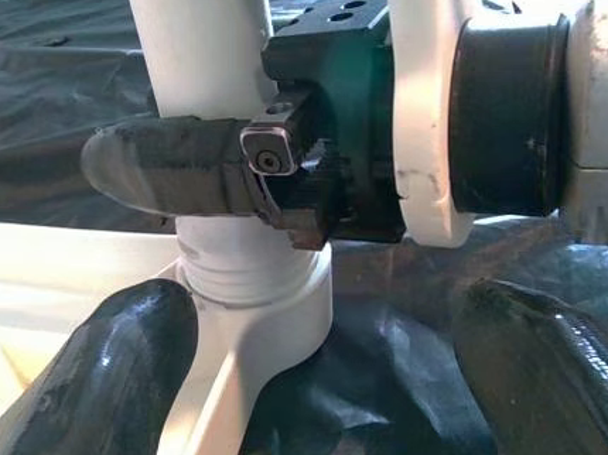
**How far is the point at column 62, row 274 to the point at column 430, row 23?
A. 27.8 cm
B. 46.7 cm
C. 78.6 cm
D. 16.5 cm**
D

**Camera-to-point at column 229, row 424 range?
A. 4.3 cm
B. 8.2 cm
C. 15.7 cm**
C

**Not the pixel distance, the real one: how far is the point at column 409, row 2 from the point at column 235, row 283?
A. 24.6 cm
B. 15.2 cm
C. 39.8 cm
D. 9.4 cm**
D

